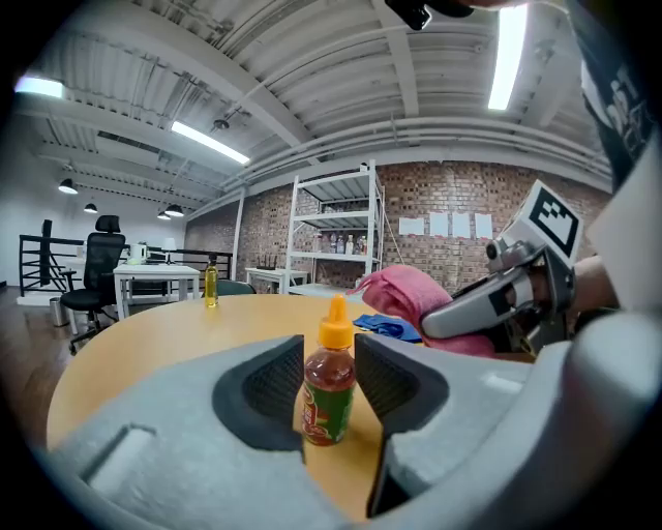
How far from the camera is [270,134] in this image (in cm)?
207.0

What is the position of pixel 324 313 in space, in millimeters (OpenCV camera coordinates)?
(-21, 216, 621)

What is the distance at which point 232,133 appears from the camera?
1912 millimetres

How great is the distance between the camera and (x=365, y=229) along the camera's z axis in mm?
2026

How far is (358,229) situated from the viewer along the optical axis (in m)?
2.072

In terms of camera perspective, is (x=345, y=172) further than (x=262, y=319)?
Yes

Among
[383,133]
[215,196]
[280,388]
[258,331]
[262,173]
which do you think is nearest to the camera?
[280,388]

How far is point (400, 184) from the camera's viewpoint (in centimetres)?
183.9

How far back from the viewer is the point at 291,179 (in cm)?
270.8

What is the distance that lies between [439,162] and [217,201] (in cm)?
513.2

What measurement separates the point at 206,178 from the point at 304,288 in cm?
363.9

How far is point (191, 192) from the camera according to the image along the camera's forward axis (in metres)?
3.314

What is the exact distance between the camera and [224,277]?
3.297m

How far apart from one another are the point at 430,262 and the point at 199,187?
221.20 inches

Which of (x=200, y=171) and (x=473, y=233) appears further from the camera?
(x=200, y=171)

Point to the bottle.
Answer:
(328, 392)

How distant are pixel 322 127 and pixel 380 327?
108.80 inches

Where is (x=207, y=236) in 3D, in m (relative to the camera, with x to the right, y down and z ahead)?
(-3.882, -0.762, 4.205)
